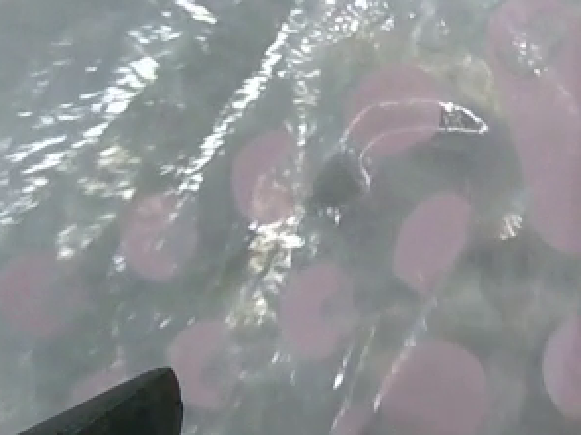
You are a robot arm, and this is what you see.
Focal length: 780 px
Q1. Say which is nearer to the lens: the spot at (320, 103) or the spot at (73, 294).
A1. The spot at (320, 103).

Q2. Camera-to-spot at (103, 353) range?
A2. Roughly 29.7 cm.

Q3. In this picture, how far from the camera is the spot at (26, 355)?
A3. Roughly 31.2 cm.

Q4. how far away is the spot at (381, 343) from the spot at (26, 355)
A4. Roughly 14.5 cm.

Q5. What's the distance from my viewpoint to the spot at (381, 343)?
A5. Roughly 24.8 cm.

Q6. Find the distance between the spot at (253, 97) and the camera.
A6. Roughly 26.6 cm.

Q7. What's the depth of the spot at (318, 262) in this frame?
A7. Roughly 25.7 cm.

